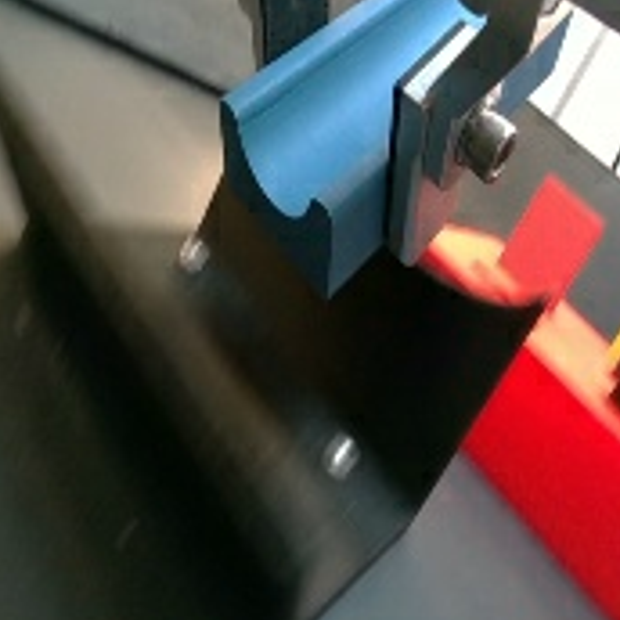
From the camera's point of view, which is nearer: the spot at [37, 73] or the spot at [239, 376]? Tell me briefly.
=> The spot at [239, 376].
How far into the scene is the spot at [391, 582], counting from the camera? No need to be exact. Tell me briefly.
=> 17 cm, roughly.
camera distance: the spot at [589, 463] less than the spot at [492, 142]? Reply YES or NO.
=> NO
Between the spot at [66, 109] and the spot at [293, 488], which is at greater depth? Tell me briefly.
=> Probably the spot at [66, 109].
